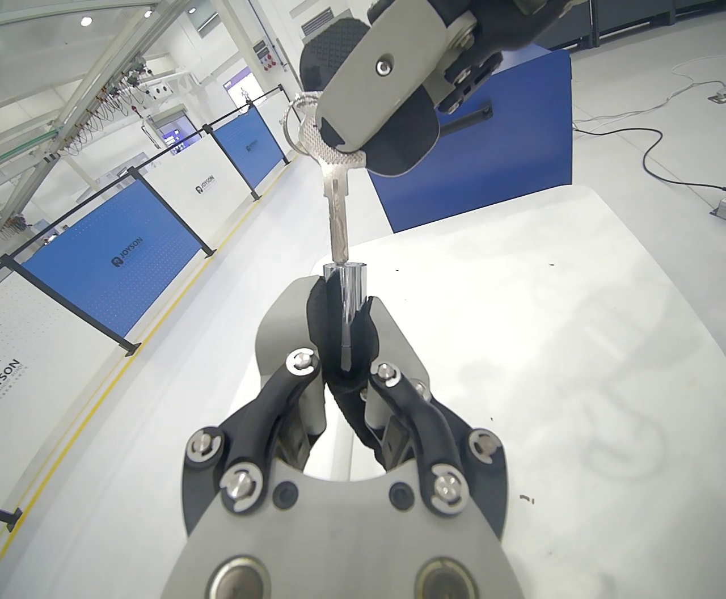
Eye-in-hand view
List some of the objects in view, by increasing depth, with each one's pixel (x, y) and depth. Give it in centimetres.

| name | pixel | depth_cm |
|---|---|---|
| blue barrier panel | [526, 147] | 51.2 |
| blue barrier panel | [113, 263] | 247.0 |
| white barrier panel | [199, 182] | 347.7 |
| blue barrier panel | [247, 140] | 431.4 |
| white barrier panel | [272, 110] | 485.3 |

